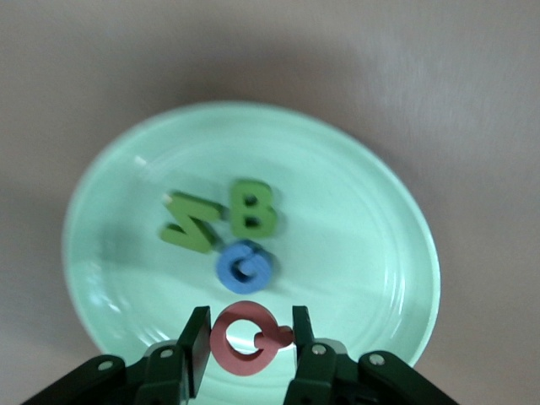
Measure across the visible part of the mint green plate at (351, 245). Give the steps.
Real span: about 18.3 cm
Opposite edges: (64, 232), (429, 233)
Span in the image = sqrt((429 - 64)^2 + (233 - 232)^2) = 365 px
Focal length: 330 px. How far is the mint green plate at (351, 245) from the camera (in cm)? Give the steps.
Depth = focal length * real span / span in the image = 330 * 18.3 / 365 = 16.5 cm
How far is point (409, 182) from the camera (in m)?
0.165
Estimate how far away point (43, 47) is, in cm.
16.5
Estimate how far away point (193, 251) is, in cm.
18.7
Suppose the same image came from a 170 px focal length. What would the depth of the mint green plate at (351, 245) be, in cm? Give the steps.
Depth = focal length * real span / span in the image = 170 * 18.3 / 365 = 8.5 cm
